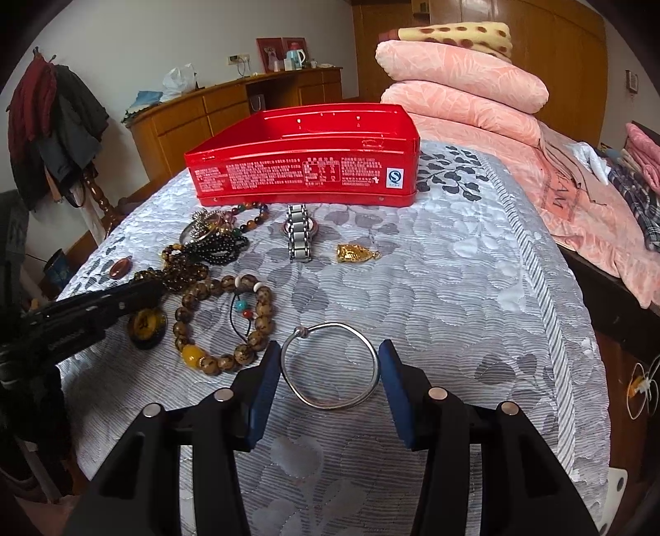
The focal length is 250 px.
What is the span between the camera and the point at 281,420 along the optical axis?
0.111m

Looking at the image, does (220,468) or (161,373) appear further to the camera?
(161,373)

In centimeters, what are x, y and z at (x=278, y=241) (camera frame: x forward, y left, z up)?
(20.8, 4.3, 3.3)

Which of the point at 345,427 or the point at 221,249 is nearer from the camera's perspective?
the point at 345,427

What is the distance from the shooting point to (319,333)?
146 mm

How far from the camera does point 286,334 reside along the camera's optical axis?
0.486ft

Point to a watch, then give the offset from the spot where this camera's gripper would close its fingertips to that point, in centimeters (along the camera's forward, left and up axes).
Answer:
(299, 233), offset (5.9, 2.4, 7.2)

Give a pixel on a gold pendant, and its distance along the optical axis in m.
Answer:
(357, 252), 0.183 m

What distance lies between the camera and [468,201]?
23.3 cm

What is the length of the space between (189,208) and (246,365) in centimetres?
23.4

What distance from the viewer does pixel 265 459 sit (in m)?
0.096

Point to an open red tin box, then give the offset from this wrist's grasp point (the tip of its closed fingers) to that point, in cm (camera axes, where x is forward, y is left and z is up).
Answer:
(305, 169), offset (8.8, 2.3, 13.9)

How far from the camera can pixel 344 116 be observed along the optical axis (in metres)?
0.359

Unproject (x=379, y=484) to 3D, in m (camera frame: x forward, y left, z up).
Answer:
(0.085, -0.022, -0.091)

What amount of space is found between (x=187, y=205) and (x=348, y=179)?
211 mm

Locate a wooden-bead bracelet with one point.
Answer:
(225, 322)

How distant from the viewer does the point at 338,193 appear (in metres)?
0.230

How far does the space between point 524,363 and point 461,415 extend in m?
0.092

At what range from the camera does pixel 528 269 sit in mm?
164

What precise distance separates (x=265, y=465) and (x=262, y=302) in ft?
0.314

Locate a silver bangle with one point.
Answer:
(330, 365)

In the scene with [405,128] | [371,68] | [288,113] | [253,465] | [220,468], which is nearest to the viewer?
[220,468]
